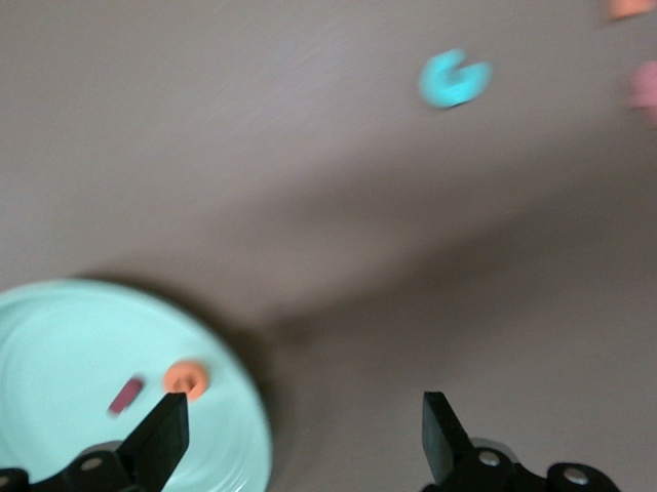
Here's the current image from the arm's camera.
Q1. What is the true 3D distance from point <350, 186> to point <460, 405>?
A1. ~15.1 cm

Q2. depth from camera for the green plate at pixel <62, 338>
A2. Depth: 23.5 cm.

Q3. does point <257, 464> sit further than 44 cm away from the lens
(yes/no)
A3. No.

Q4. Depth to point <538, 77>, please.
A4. It's roughly 19.5 cm from the lens.

